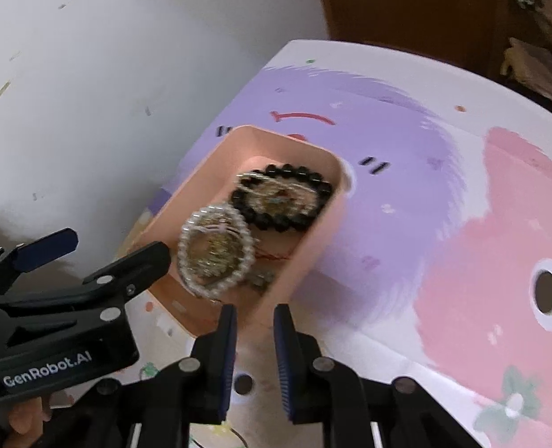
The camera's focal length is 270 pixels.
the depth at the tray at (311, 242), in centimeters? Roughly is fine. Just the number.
19
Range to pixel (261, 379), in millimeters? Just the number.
187
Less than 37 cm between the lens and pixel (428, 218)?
yep
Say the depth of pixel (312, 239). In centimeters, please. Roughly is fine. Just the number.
19
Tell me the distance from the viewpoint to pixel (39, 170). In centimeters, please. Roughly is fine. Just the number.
45
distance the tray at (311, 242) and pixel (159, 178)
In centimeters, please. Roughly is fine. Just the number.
72
